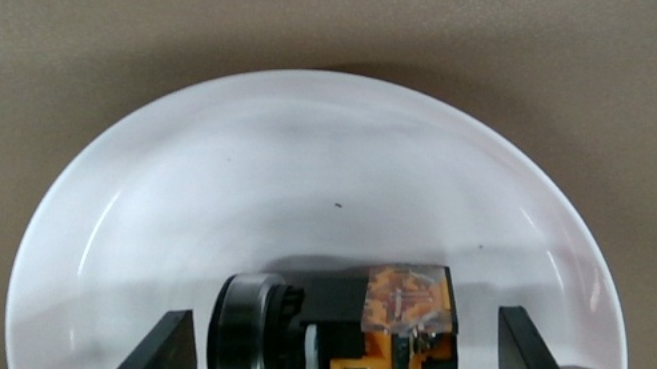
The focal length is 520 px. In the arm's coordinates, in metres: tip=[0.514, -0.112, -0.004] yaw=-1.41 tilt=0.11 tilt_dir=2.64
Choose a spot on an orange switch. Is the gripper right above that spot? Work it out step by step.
Orange switch: pixel (337, 348)
Where the gripper would land: (346, 317)
Offset right in the picture ≈ 0.001 m
Offset up in the picture ≈ 0.009 m (as if seen from straight overhead; perspective puts the point's pixel below the landing spot)
Picture right, in the arm's axes = (cos(yaw), sin(yaw)) = (cos(-1.41), sin(-1.41)) = (0.160, -0.987)
Picture up, in the arm's axes = (-sin(yaw), cos(yaw)) = (0.987, 0.160)
Move = offset right * picture right + offset up * picture up = 0.001 * (0.160, -0.987) + 0.009 * (0.987, 0.160) = (0.009, 0.000) m
New position = tip + move = (0.514, -0.112) + (0.009, 0.000) = (0.523, -0.112) m
Distance to move = sqrt(0.009^2 + 0.000^2) = 0.009 m
Lined up (within 0.02 m)? 0.009 < 0.02, so yes
